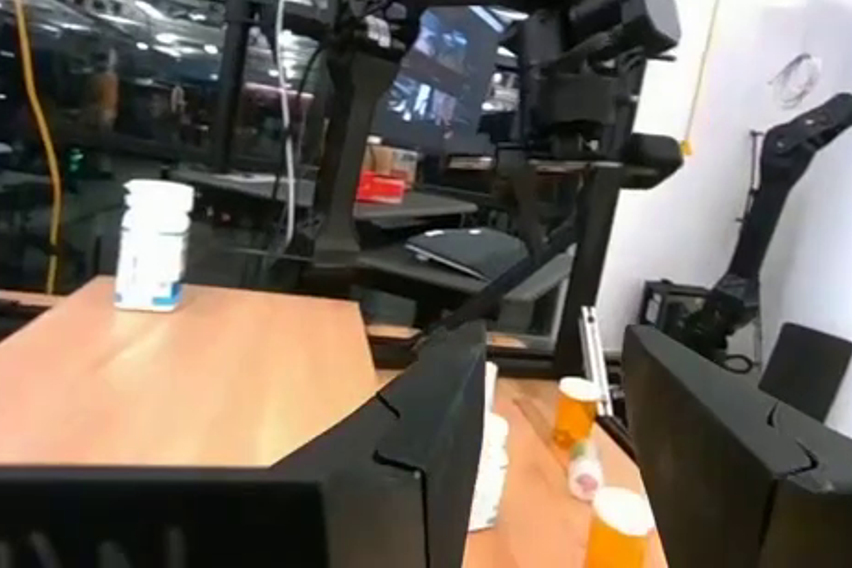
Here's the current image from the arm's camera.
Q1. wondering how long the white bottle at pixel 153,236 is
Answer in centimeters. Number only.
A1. 8.5

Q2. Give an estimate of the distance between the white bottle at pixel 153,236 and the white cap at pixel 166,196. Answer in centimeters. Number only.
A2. 2.7

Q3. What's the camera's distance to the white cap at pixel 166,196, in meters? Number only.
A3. 0.378

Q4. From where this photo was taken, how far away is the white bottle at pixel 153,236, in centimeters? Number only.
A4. 37.6

